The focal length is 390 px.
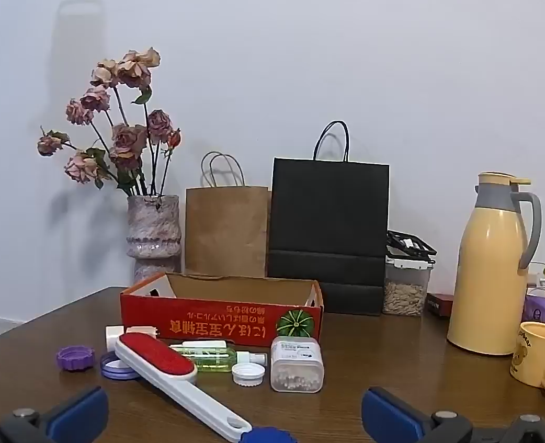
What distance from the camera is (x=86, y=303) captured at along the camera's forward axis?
0.789 meters

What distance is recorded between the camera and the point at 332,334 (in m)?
0.672

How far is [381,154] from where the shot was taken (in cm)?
92.9

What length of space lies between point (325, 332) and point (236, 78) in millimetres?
665

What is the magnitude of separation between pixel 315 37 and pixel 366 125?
268 millimetres

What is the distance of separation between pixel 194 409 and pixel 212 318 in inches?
9.59

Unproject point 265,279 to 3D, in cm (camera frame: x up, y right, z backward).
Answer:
(-12.1, -1.5, -81.4)

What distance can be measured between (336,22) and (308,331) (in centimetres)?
79.1

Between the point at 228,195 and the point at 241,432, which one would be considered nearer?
the point at 241,432

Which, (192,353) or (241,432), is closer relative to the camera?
(241,432)

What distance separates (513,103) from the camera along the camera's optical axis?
88.2 cm

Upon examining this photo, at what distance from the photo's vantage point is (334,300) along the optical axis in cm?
82.7

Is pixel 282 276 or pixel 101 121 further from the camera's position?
pixel 101 121

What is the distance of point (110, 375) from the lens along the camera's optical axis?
43.2 centimetres

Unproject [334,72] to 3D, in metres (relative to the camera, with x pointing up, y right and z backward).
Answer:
(0.382, 0.160, -0.934)

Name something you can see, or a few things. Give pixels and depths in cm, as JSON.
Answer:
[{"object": "white cap", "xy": [249, 374], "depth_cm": 44.9}, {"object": "red cardboard box", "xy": [220, 320], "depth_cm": 59.0}, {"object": "purple cap", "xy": [75, 358], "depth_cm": 43.9}, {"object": "green bottle", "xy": [215, 358], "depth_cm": 47.2}, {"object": "lilac lid", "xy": [119, 368], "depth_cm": 43.5}, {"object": "yellow thermos", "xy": [492, 265], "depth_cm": 58.4}]

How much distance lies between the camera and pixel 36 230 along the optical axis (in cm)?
104.3

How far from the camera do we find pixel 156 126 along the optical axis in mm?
782
